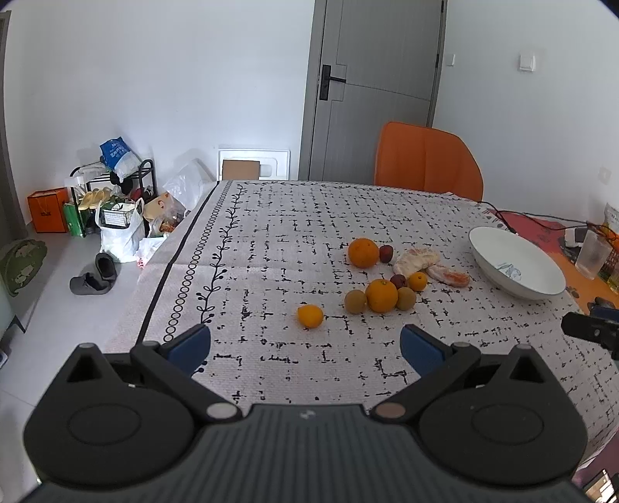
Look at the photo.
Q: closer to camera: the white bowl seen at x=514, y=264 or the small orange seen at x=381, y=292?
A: The small orange.
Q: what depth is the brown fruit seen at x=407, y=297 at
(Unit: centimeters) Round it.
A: Approximately 32 cm.
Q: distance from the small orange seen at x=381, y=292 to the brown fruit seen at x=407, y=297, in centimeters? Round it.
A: Approximately 4 cm.
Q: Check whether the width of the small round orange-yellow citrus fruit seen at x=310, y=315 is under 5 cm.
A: Yes.
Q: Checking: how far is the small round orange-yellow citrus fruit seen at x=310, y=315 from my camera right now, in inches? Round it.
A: Approximately 11 in.
